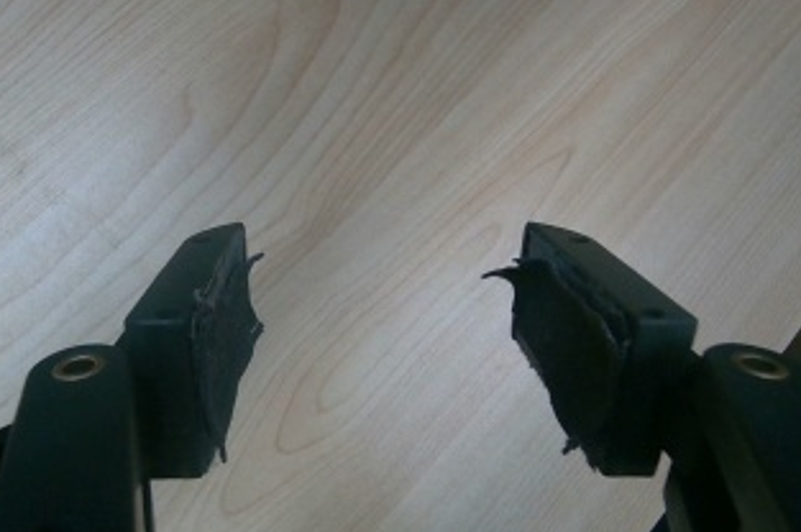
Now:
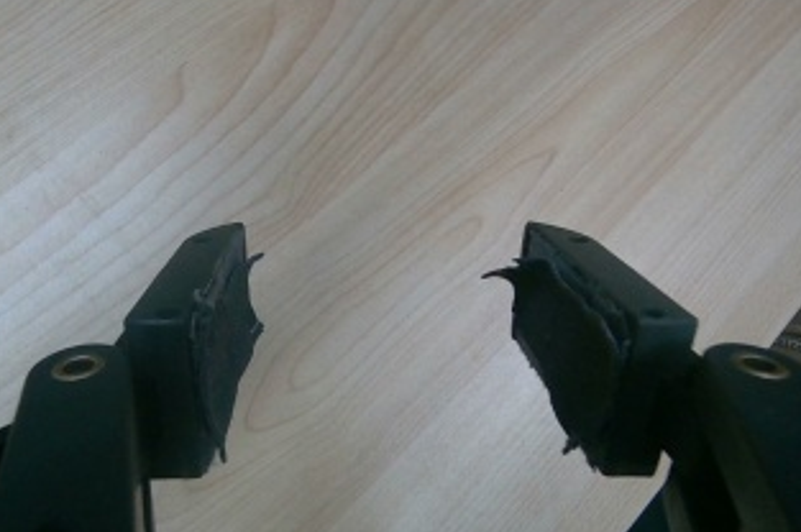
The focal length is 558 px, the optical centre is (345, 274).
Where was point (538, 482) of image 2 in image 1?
[565, 486]
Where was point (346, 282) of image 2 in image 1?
[367, 300]
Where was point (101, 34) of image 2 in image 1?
[103, 57]
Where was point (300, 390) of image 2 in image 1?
[328, 410]
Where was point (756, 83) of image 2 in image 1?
[779, 63]
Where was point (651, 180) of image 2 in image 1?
[671, 174]
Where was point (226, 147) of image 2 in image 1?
[239, 168]
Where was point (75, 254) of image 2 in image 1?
[97, 288]
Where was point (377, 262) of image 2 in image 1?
[397, 277]
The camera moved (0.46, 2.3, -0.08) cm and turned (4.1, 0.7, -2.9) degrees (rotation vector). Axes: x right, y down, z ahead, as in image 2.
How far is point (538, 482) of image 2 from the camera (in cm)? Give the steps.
Same point in image 1: (565, 486)
Lens distortion: small
Without the rotation = (565, 486) rotated by (-4.1, -0.7, 2.9) degrees = (552, 543)
Shift in y = 543 - 482 = 61 px
Pixels from centre = 543 - 274 = 269 px
Depth = (focal length * move down - pixels from centre * move ahead) / shift = (558 * 2.3 - 269 * (-0.08)) / 61 = (1283.4 - (-21.52)) / 61 = 1304.92 / 61 = 21.4 cm
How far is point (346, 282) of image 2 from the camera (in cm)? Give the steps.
Same point in image 1: (367, 300)
Lens distortion: small
Without the rotation = (367, 300) rotated by (-4.1, -0.7, 2.9) degrees = (358, 341)
Shift in y = 341 - 282 = 59 px
Pixels from centre = 341 - 274 = 67 px
Depth = (focal length * move down - pixels from centre * move ahead) / shift = (558 * 2.3 - 67 * (-0.08)) / 59 = (1283.4 - (-5.36)) / 59 = 1288.76 / 59 = 21.8 cm
